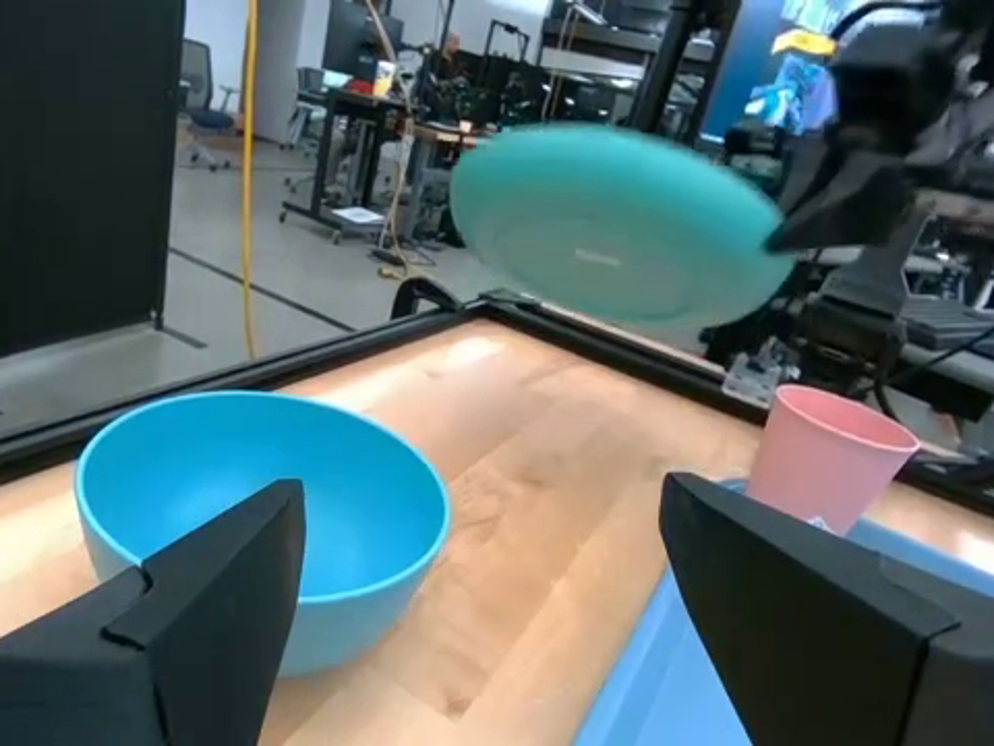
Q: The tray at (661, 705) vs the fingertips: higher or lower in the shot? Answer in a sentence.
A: In the shot, the tray at (661, 705) appears lower than the fingertips.
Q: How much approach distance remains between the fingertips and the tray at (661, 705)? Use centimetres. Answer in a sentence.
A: The tray at (661, 705) lies ahead of the gripper tips, along the gripper axis, by 14.7 cm.
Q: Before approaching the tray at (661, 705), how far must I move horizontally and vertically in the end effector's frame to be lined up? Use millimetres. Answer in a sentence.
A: The sideways and vertical offset from the gripper's axis to the tray at (661, 705) is 105 mm to the right and 197 mm down.
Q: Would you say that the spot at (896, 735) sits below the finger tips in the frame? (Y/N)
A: Y.
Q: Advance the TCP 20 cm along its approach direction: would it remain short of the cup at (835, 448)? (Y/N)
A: Y.
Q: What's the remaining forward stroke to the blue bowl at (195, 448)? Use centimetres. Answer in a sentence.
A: Looking down the gripper's axis, the fingertips are behind the blue bowl at (195, 448) by 20.5 cm.
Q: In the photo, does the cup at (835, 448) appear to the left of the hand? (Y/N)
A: N.
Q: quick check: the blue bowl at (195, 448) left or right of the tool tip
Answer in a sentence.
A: The blue bowl at (195, 448) is positioned to the gripper's left.
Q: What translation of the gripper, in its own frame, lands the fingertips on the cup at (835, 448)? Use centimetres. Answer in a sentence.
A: In the end effector's own frame, reaching the cup at (835, 448) takes a move of 23.9 cm to the right, 11.9 cm down and 26.4 cm forward.
